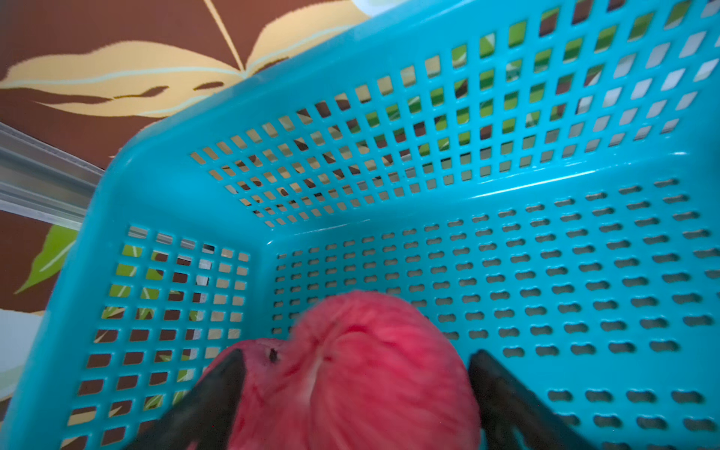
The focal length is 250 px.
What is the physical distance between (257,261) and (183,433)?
0.151 meters

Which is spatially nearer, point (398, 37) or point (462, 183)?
point (398, 37)

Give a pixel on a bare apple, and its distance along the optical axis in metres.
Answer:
(362, 389), 0.072 metres

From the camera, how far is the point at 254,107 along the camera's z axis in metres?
0.123

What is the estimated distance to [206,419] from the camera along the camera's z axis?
0.236 feet

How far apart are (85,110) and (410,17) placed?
19.0 centimetres

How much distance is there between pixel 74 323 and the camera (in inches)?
4.70

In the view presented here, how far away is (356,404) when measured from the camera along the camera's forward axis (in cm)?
7.0

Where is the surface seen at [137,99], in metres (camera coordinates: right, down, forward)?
(-0.127, -0.066, 0.145)

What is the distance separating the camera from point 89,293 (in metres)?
0.126

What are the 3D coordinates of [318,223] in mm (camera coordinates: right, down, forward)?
(-31, 1, 195)

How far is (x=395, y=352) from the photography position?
0.078 meters

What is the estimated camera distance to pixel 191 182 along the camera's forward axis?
0.160 metres

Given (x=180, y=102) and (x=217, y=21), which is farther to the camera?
(x=180, y=102)

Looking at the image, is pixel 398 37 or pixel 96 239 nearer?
pixel 398 37

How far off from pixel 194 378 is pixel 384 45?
19.8 cm

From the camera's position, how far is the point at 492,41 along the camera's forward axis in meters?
0.100

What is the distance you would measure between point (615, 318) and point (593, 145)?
0.085 m
